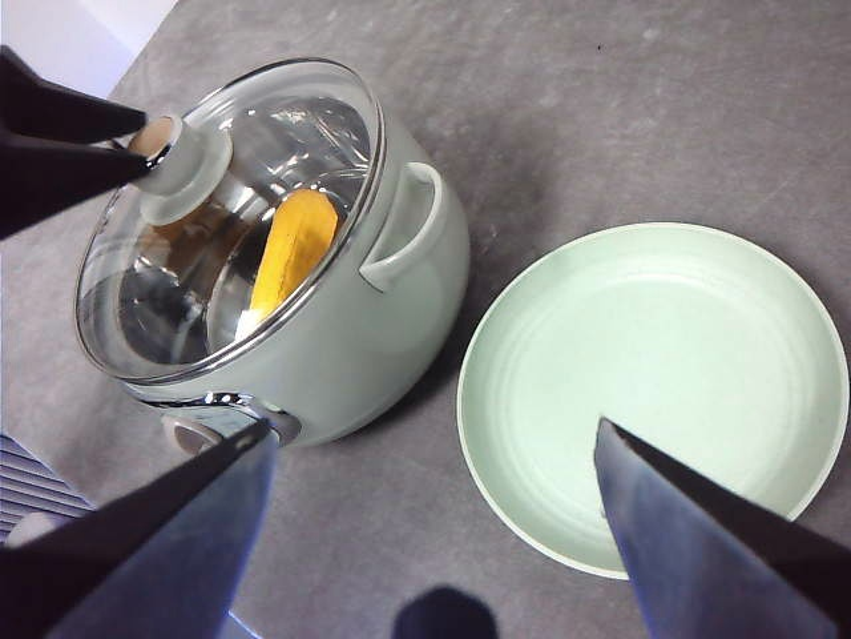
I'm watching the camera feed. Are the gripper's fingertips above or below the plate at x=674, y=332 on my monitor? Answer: below
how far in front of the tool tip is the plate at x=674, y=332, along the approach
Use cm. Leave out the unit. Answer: 20.3
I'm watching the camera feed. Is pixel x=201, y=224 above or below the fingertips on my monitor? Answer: above
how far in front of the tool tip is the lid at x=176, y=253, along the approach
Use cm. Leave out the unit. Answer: 32.6
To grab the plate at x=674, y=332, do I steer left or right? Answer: right
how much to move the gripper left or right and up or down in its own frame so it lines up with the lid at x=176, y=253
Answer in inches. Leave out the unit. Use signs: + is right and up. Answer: (-7.7, -1.8)
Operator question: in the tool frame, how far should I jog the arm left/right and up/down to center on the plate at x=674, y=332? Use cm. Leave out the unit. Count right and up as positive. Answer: (13.7, -6.0)
